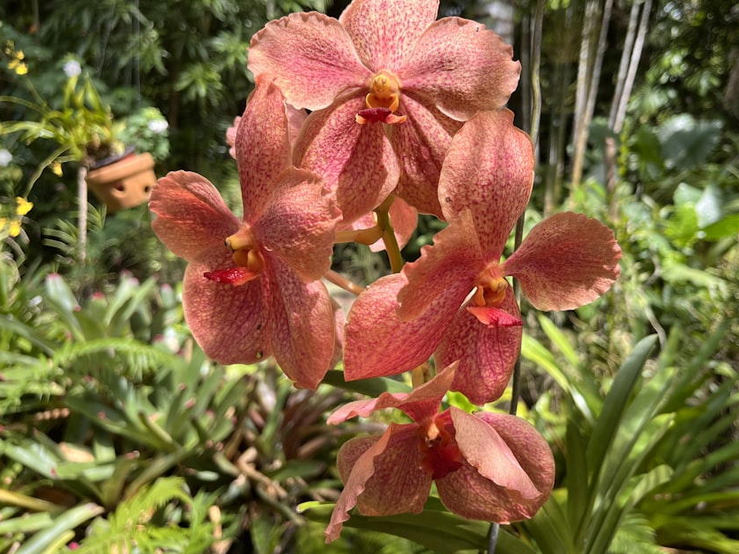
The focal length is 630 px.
What's the orange orchid petal at pixel (565, 261)'s width (millimetres)? A rough figure will do. Just the number.
Answer: 29
How long is the orchid flower at pixel (255, 251) at its longest point (millimetres)? A rough figure will do. Just the number.
Answer: 98
In this picture, how far from the camera is the orchid flower at pixel (255, 251) (millimetres)? A rough figure will do. Just the number.
Answer: 198
Find the true width of the speckled petal at pixel (489, 176). In millimetres, please. A rough figure will do. Just the number.
Answer: 27
